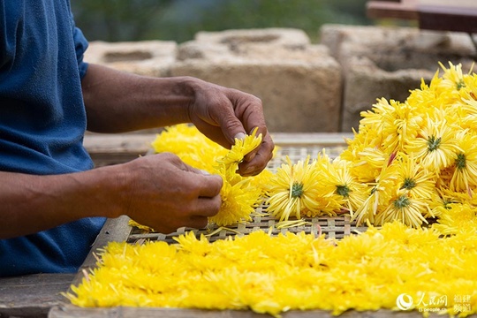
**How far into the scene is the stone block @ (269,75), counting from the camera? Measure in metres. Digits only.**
2.181

